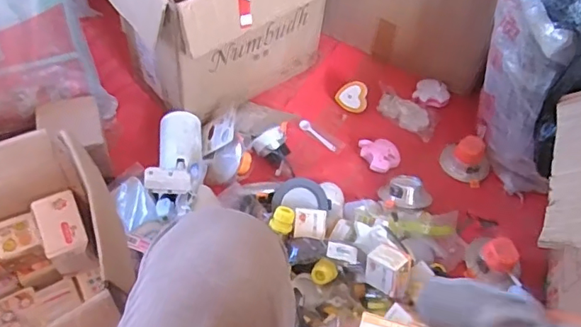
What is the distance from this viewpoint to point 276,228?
86.2 centimetres

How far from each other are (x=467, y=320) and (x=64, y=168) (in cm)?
53.7

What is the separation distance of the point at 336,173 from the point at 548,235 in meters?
0.451

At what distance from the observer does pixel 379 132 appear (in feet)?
3.739

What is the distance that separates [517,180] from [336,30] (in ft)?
1.735

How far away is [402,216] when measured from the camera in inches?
36.70

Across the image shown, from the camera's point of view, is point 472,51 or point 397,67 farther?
point 397,67

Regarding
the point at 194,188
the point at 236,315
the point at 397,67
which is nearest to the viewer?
the point at 236,315

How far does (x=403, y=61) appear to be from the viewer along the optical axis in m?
1.195

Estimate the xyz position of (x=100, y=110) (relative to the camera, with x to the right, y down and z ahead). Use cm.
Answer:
(-35.8, -10.1, 100.6)

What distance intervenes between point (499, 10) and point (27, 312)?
32.56 inches

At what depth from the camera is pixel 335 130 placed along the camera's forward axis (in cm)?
112.5

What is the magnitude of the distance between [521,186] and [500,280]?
9.06 inches

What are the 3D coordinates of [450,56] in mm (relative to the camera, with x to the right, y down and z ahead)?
(336, -225, 1114)

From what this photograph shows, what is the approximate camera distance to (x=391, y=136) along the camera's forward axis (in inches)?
45.16

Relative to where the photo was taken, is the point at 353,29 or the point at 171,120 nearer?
the point at 171,120

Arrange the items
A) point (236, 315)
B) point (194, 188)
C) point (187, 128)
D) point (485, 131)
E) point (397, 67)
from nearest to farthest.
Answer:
point (236, 315)
point (194, 188)
point (187, 128)
point (485, 131)
point (397, 67)

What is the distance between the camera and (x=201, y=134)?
1035 millimetres

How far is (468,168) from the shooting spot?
3.504 ft

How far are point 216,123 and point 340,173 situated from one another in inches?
10.41

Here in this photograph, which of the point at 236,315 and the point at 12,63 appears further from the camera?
the point at 12,63

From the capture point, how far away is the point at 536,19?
0.760 m

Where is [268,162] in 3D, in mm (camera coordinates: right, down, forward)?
(-43, -2, 1025)
